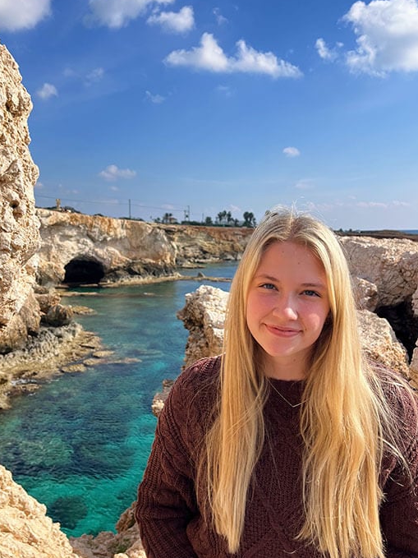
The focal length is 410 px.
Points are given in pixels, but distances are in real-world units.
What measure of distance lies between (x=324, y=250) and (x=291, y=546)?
1.23 metres

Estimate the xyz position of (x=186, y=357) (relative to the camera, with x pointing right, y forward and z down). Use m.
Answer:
(-0.35, 6.44, 1.23)

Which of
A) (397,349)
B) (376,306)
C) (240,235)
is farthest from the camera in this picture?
(240,235)

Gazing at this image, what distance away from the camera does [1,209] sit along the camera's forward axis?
317 cm

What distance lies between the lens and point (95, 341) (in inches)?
775

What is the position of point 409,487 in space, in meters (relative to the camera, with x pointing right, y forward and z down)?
(0.82, 1.69, 0.85)

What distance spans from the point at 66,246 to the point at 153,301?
1102 centimetres

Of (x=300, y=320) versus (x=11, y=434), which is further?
(x=11, y=434)

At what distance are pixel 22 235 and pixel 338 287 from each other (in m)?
2.74

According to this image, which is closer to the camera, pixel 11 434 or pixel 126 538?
pixel 126 538

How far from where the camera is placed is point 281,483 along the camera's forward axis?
1729 millimetres

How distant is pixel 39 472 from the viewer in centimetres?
956

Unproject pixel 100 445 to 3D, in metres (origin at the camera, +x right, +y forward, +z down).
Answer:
(-2.94, 10.99, 4.50)

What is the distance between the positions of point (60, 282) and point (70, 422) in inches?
1093

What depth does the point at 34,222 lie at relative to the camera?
3586 mm

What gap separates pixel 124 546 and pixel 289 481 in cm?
443

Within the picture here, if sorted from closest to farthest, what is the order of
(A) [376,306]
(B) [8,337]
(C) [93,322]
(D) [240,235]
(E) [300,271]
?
1. (E) [300,271]
2. (A) [376,306]
3. (B) [8,337]
4. (C) [93,322]
5. (D) [240,235]

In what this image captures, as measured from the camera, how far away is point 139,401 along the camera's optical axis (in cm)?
1375

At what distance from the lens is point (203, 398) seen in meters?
1.86

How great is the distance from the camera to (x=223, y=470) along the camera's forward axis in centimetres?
171

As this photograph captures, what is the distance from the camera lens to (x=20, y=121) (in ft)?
11.5

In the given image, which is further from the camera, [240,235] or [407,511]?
[240,235]

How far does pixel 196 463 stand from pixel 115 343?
18749 mm
